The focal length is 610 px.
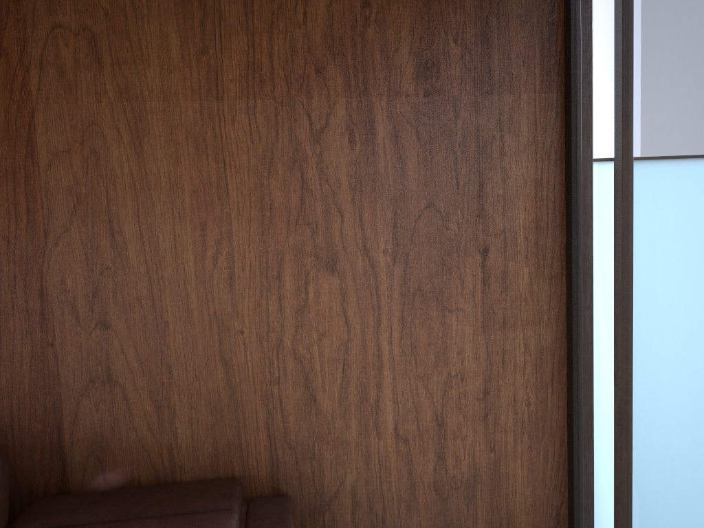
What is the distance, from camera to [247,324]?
6.44 ft

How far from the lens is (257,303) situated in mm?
1960

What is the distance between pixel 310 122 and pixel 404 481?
1243mm

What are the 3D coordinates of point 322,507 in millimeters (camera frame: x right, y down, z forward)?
(-132, 808, 2056)

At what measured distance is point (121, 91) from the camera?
184 centimetres

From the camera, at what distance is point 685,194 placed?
1.48 meters

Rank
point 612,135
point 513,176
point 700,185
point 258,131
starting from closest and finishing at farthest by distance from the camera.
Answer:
point 700,185
point 612,135
point 258,131
point 513,176

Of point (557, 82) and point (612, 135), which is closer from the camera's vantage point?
point (612, 135)

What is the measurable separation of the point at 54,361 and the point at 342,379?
901 millimetres

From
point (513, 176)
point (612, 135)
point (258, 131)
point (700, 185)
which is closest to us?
point (700, 185)

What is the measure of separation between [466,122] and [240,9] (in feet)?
2.59

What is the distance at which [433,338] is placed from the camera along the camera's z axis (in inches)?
80.7

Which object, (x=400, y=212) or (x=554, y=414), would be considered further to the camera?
(x=554, y=414)

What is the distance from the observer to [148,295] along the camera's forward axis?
1913 millimetres

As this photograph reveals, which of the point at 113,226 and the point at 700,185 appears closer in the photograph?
the point at 700,185

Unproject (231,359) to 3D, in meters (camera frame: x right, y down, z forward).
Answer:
(-0.42, 0.30, 1.97)

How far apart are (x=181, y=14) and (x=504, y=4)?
1020 millimetres

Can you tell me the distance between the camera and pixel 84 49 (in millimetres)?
1819

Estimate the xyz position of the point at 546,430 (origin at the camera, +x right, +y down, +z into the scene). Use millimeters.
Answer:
(649, 570, 2139)

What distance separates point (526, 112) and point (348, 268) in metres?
0.78

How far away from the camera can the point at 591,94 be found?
6.20ft

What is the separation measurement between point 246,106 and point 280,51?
0.65 feet

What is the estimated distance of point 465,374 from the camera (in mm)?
2078
